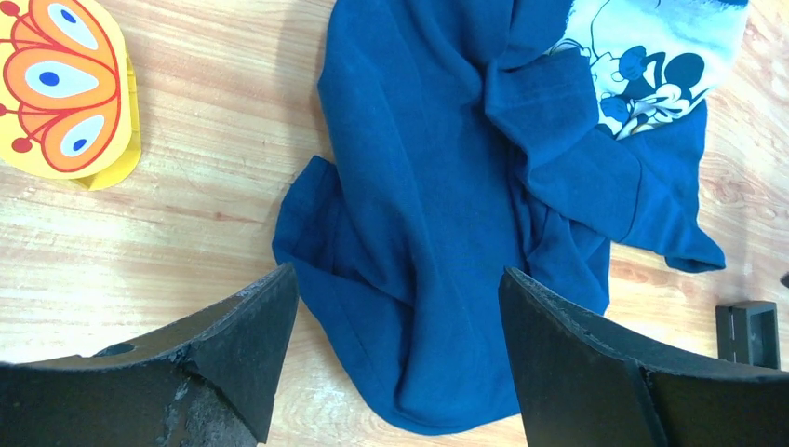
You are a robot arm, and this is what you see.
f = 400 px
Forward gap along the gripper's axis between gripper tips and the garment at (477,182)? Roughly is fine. ~83 millimeters
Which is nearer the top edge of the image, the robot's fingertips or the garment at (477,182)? the garment at (477,182)
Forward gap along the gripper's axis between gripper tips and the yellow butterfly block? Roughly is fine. ~28 millimeters
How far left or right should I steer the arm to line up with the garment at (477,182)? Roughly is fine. 44 millimeters right
